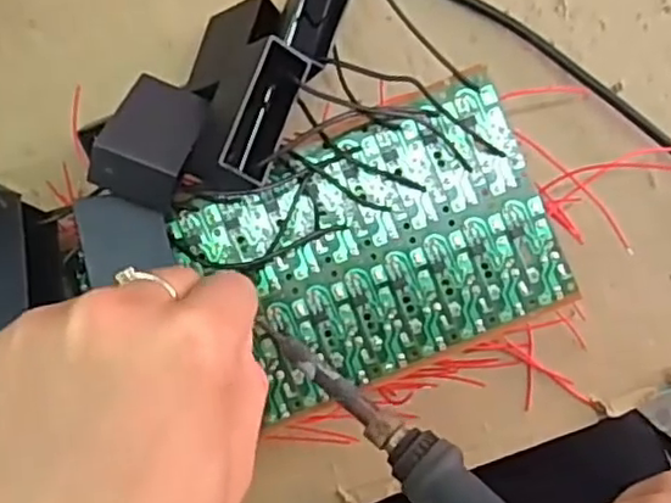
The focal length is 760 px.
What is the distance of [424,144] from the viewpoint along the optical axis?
0.283m

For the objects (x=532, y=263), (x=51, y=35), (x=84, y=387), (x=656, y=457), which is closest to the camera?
(x=84, y=387)

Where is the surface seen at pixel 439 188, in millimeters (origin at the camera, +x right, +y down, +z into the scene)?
(39, -24, 284)

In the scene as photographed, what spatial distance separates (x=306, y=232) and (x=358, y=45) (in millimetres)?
99

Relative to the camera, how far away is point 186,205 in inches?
11.19

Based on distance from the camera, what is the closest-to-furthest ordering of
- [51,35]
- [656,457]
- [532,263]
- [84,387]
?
[84,387], [532,263], [51,35], [656,457]

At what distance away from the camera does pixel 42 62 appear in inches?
12.84

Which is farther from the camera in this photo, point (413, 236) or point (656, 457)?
point (656, 457)

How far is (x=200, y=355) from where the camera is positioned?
0.625ft

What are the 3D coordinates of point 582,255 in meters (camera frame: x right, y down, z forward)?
(0.111, 0.002, 0.338)

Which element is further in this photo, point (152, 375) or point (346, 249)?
point (346, 249)

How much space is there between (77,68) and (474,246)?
18.3 centimetres

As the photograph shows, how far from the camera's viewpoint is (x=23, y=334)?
7.65 inches

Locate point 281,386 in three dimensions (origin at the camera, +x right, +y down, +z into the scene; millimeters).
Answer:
(-20, 51, 286)

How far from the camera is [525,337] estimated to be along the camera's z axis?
33.3 cm

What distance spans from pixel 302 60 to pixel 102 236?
9.0 centimetres

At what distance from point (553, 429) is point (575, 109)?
144 millimetres

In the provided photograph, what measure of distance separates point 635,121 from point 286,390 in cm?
19.4

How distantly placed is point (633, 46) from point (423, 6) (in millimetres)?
97

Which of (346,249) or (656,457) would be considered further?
(656,457)

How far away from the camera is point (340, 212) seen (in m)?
0.284

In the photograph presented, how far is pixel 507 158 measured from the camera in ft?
0.928

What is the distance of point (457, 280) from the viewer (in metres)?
0.284
